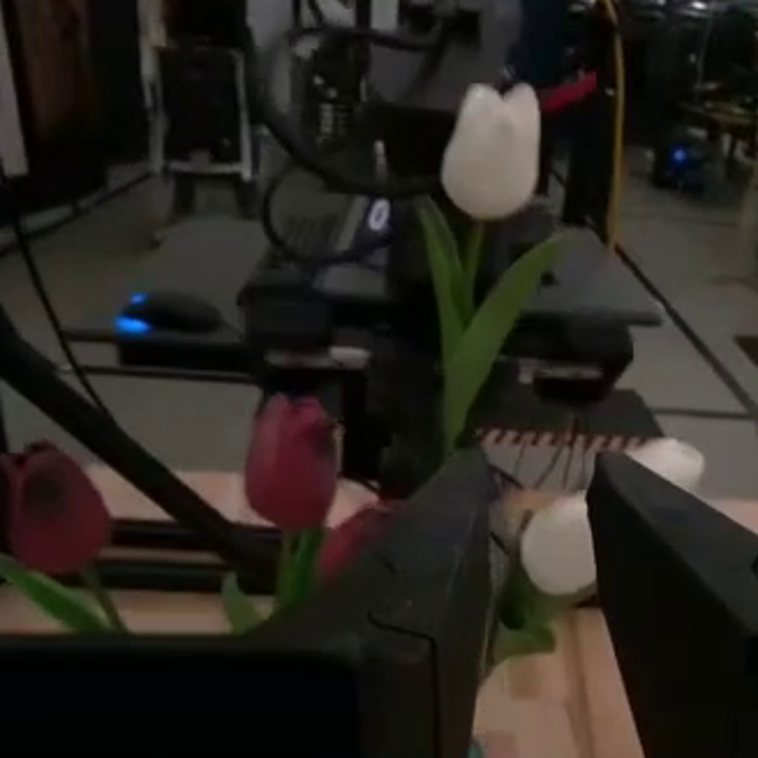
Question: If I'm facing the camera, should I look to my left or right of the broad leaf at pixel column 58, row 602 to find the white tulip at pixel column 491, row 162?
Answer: Left

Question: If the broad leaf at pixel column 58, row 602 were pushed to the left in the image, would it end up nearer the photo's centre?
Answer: No

